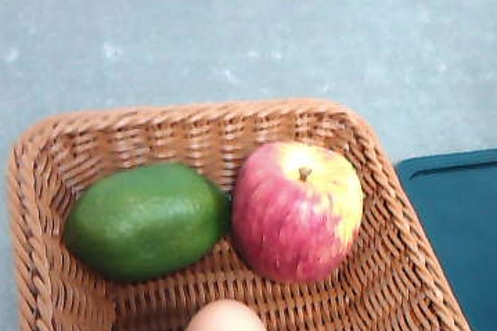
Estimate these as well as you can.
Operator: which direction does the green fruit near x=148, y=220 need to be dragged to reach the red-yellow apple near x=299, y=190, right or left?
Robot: Right.
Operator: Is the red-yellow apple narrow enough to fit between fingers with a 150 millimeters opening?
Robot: Yes.
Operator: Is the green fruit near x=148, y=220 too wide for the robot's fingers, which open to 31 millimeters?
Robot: Yes.
